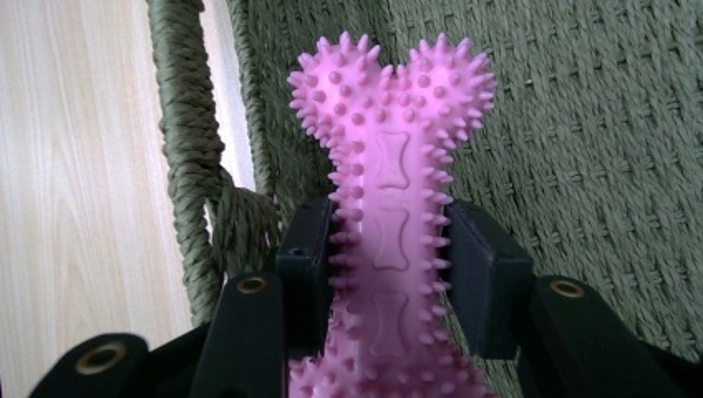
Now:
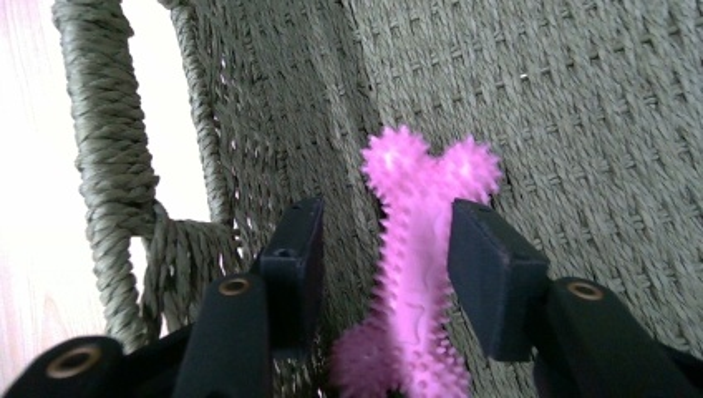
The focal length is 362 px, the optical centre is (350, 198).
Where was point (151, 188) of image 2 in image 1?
[219, 153]
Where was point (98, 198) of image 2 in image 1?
[181, 157]
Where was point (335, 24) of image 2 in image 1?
[371, 15]
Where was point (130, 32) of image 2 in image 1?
[201, 7]
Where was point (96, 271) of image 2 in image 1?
[177, 224]
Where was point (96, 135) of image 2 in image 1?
[180, 99]
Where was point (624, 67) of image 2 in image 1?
[650, 72]
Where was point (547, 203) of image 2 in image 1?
[568, 198]
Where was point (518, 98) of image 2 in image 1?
[545, 97]
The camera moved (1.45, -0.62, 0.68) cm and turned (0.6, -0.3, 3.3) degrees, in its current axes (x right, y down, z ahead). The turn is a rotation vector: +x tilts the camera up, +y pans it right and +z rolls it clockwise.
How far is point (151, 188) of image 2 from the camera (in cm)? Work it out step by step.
In image 1: (219, 153)
Lens distortion: small
Without the rotation = (219, 153) rotated by (-0.6, 0.3, -3.3) degrees = (219, 164)
Shift in x = 219 - 151 = 68 px
Pixels from centre = 219 - 350 = -131 px
Depth = (focal length · move right - pixels from centre · move ahead) / shift = (362 · 1.45 - (-131) · 0.68) / 68 = (524.9 - (-89.08)) / 68 = 613.98 / 68 = 9.0 cm
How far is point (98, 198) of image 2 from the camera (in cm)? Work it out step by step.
In image 1: (181, 157)
Lens distortion: small
Without the rotation = (181, 157) rotated by (-0.6, 0.3, -3.3) degrees = (182, 171)
Shift in x = 182 - 98 = 84 px
Pixels from centre = 182 - 350 = -168 px
Depth = (focal length · move right - pixels from centre · move ahead) / shift = (362 · 1.45 - (-168) · 0.68) / 84 = (524.9 - (-114.24)) / 84 = 639.14 / 84 = 7.6 cm
